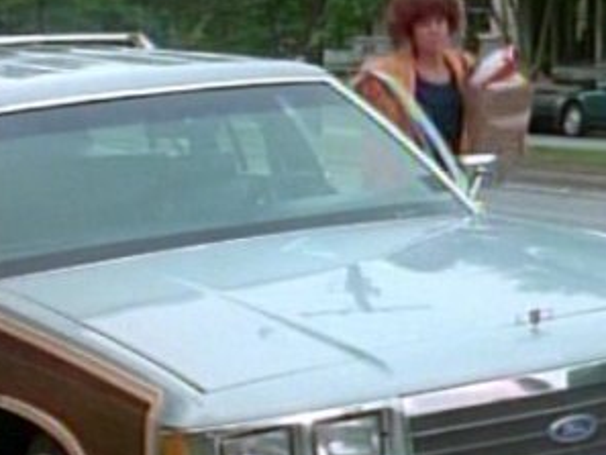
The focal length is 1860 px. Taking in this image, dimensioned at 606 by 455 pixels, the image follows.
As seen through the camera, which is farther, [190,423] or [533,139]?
[533,139]

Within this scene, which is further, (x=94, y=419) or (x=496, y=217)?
(x=496, y=217)

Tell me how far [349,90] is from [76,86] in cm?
105

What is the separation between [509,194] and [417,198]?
14323 millimetres

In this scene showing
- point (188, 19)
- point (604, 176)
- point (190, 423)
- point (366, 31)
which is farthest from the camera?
point (188, 19)

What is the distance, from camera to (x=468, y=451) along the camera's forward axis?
13.8 ft

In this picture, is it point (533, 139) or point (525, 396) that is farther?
point (533, 139)

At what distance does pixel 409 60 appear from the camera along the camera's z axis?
7.36 m

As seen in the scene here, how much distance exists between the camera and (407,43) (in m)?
7.34

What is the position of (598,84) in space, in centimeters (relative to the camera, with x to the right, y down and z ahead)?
(514, -248, 3239)

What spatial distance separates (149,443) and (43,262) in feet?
3.82

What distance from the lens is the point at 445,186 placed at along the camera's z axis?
5.92 metres

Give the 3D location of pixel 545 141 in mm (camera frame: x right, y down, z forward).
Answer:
(3901, -1377, 29923)

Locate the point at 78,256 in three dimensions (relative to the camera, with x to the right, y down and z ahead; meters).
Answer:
(-0.63, 0.08, 5.18)

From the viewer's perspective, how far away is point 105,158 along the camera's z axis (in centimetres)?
550

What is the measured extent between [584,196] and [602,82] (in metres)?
12.4

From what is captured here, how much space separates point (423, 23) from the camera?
285 inches

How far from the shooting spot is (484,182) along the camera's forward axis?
6.47 metres

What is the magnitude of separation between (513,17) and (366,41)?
12.2 ft

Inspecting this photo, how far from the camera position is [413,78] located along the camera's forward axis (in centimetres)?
732

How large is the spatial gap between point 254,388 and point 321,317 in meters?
0.45

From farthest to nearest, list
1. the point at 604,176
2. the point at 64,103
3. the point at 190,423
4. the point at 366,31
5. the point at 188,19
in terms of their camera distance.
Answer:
the point at 188,19 → the point at 366,31 → the point at 604,176 → the point at 64,103 → the point at 190,423

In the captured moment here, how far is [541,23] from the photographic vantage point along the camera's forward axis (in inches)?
1148
